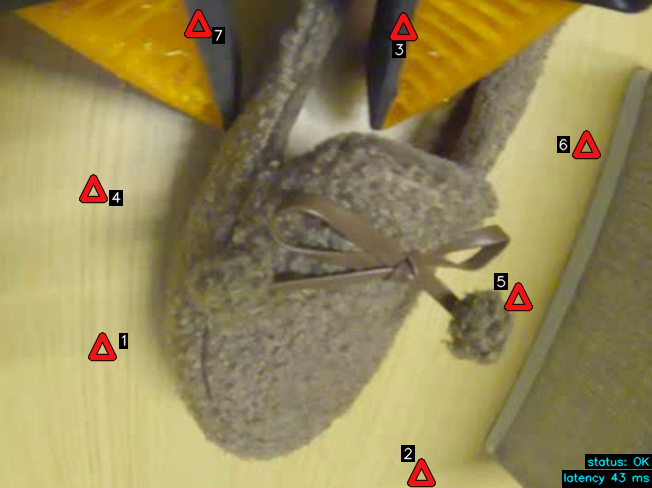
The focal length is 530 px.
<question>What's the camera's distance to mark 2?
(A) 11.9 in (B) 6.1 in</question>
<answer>(A) 11.9 in</answer>
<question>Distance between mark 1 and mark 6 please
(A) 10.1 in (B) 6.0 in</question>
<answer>(A) 10.1 in</answer>
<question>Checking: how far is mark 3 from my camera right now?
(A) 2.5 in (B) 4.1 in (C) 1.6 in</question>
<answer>(B) 4.1 in</answer>
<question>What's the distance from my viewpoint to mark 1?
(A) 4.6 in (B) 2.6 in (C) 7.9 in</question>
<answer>(C) 7.9 in</answer>
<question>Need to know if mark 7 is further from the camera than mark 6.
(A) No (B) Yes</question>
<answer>(A) No</answer>
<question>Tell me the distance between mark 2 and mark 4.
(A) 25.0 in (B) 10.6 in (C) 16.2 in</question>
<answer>(B) 10.6 in</answer>
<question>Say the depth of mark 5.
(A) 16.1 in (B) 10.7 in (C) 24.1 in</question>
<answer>(B) 10.7 in</answer>
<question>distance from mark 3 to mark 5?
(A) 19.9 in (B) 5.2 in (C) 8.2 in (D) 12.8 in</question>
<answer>(C) 8.2 in</answer>
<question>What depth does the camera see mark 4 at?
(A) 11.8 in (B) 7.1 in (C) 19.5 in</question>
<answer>(B) 7.1 in</answer>
